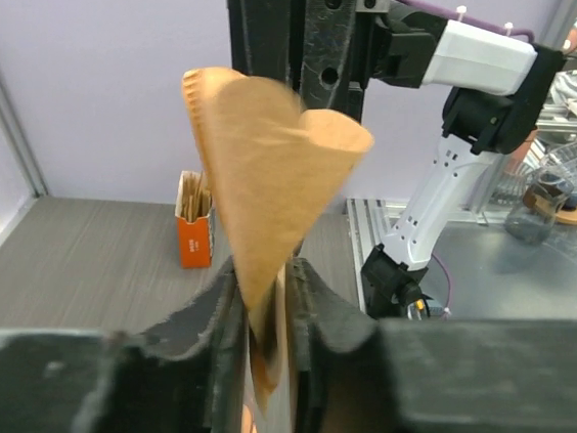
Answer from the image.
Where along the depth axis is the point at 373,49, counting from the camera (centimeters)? Depth: 28.8 cm.
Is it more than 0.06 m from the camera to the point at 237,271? Yes
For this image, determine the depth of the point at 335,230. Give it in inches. 34.0 in from the camera.
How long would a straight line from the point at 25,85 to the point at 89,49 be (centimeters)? I'd say 16.7 cm.
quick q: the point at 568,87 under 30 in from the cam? No
